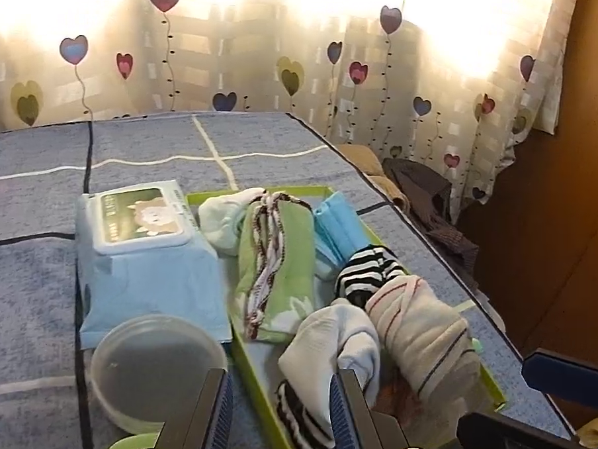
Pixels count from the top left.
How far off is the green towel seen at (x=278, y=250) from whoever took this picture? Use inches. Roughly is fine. I'd say 11 inches.
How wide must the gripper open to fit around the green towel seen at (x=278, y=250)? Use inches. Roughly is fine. I'd say 2 inches.
